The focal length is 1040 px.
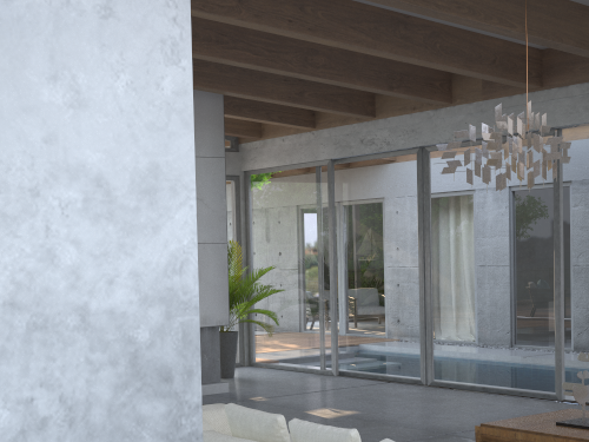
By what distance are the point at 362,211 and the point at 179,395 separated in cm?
1129

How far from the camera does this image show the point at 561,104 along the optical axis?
1069cm

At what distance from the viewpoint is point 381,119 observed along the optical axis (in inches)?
495

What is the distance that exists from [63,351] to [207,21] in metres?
8.30

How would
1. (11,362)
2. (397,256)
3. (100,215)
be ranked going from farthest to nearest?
(397,256) → (100,215) → (11,362)

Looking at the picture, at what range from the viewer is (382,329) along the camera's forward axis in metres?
12.8

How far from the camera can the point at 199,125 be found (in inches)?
463

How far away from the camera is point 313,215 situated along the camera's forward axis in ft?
44.7

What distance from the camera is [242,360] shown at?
14.6 metres

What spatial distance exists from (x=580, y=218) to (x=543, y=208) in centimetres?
486

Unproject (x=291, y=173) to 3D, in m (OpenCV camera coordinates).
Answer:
(-0.05, -0.61, 13.96)

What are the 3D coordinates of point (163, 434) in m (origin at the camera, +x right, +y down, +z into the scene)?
(-0.23, 0.37, 1.79)

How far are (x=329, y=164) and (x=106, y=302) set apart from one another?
1170cm

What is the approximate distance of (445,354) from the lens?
11988mm

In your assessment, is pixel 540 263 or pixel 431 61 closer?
pixel 431 61

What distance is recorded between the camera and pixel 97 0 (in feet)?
5.72

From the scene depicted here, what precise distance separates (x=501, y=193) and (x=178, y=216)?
32.4 ft

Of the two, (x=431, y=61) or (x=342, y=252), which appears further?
(x=342, y=252)

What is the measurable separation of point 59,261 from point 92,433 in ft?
0.96

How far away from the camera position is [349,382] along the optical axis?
12.6 m

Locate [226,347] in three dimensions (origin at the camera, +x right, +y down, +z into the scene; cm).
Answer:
(-85, 159, 1316)

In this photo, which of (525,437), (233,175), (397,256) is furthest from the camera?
(233,175)

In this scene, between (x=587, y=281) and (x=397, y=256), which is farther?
(x=587, y=281)
